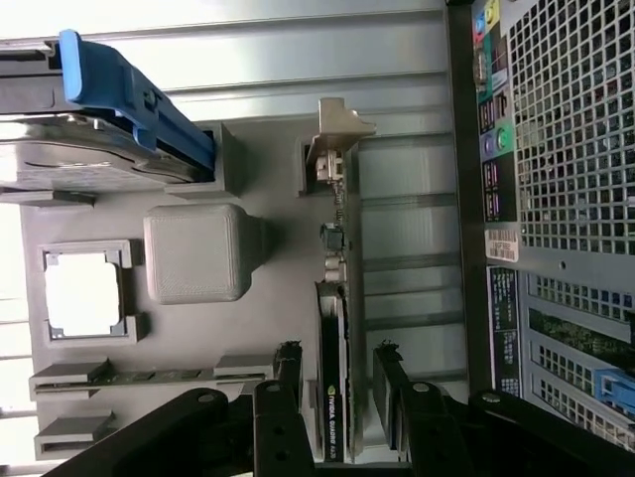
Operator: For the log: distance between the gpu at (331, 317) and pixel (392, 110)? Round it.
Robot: Approximately 15 centimeters.
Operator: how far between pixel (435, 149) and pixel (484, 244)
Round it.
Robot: I get 7 centimeters.
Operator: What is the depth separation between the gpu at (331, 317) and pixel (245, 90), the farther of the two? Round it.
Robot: Looks like 7 centimeters.
